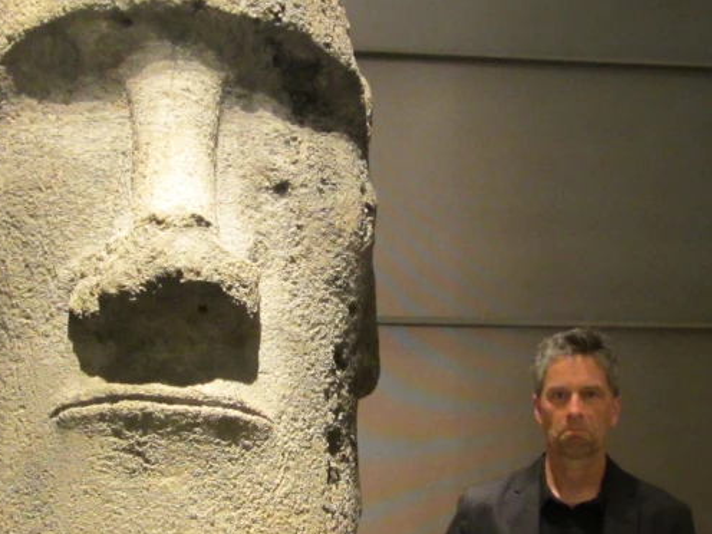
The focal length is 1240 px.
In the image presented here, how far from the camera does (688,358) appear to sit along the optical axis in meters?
3.08

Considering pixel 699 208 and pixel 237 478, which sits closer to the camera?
pixel 237 478

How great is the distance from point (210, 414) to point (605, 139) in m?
1.79

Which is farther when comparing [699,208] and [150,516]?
[699,208]

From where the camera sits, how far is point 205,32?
188cm

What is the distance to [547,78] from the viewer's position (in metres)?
3.10

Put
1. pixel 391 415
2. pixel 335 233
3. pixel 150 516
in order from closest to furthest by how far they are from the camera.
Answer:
pixel 150 516 → pixel 335 233 → pixel 391 415

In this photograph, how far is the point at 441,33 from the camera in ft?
10.0

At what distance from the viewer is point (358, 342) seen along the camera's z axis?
2.02m

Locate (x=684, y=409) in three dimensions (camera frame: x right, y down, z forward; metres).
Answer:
(0.80, 0.35, 3.07)

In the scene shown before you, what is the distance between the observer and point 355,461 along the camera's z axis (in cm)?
188

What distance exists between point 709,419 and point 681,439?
0.09 meters

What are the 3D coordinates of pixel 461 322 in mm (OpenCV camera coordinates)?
(251, 132, 2965)

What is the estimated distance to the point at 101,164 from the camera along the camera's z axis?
72.2 inches

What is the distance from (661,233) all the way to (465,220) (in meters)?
0.50

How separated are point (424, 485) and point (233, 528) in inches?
53.8

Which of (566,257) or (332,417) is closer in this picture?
(332,417)

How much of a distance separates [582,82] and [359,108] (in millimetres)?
1222

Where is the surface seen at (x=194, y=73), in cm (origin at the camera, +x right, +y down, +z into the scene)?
(-24, -29, 186)

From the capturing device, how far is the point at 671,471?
304cm

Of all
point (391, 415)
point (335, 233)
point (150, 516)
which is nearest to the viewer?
point (150, 516)

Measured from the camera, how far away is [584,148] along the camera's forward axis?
3.10m

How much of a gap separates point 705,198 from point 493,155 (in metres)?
0.57
